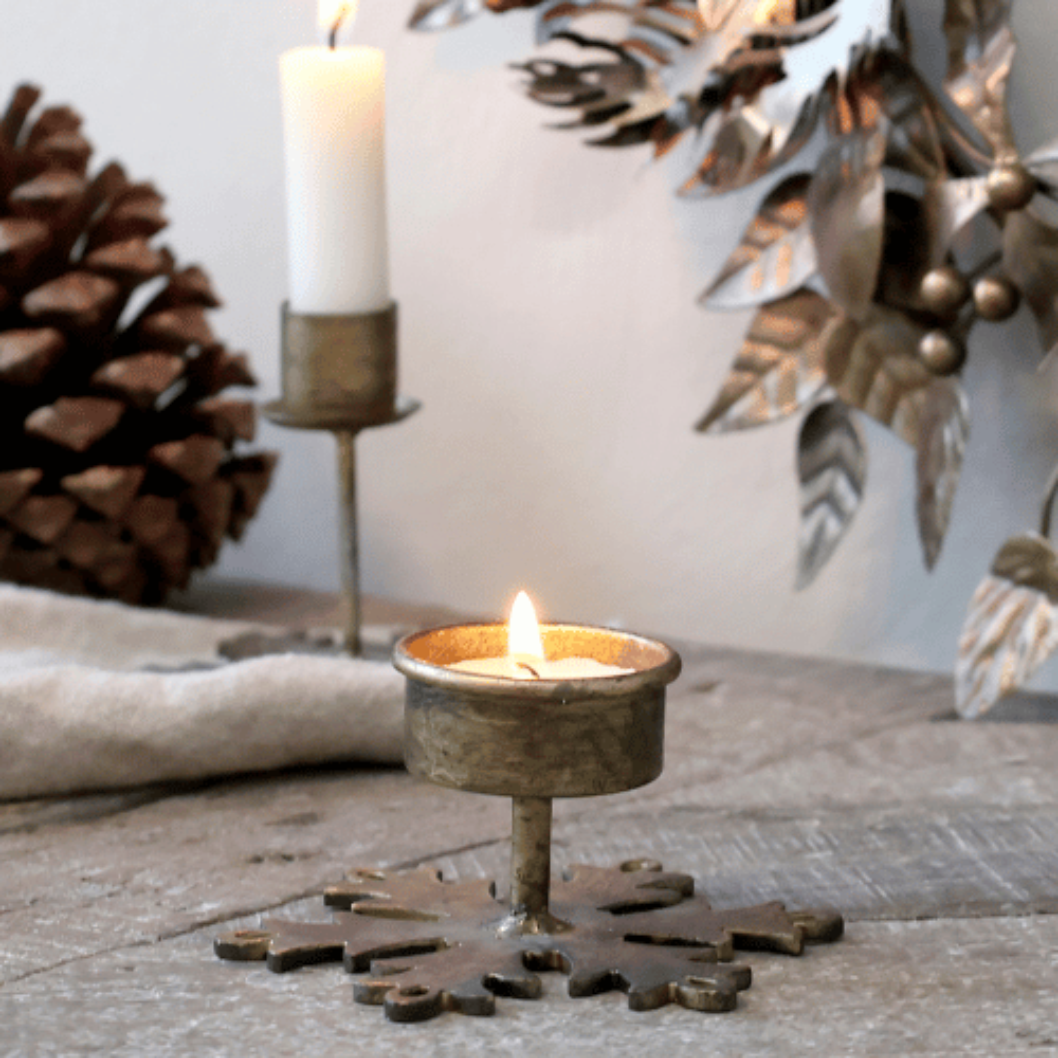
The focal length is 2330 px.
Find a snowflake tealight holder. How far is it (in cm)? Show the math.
Location: (536, 913)
Opposite edges: (219, 938), (832, 913)
Apparent size = sqrt((832 - 219)^2 + (938 - 913)^2) = 614 px
True size: about 9.8 cm
Depth = focal length * true size / apparent size = 2330 * 9.8 / 614 = 37.2 cm
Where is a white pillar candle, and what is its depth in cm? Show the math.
Location: (335, 178)
Opposite edges: (329, 47), (339, 314)
Apparent size = sqrt((339 - 329)^2 + (314 - 47)^2) = 267 px
True size: about 5.9 cm
Depth = focal length * true size / apparent size = 2330 * 5.9 / 267 = 51.5 cm
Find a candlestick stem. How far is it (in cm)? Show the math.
Location: (350, 540)
Opposite edges: (345, 430), (354, 657)
Apparent size = sqrt((354 - 345)^2 + (657 - 430)^2) = 227 px
True size: about 5.1 cm
Depth = focal length * true size / apparent size = 2330 * 5.1 / 227 = 52.3 cm
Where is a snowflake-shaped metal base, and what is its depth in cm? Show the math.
Location: (498, 959)
Opposite edges: (214, 946), (841, 934)
Apparent size = sqrt((841 - 214)^2 + (946 - 934)^2) = 627 px
True size: about 10.2 cm
Depth = focal length * true size / apparent size = 2330 * 10.2 / 627 = 37.9 cm
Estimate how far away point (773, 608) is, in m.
0.600
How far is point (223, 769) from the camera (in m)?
0.467
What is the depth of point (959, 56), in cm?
51.2
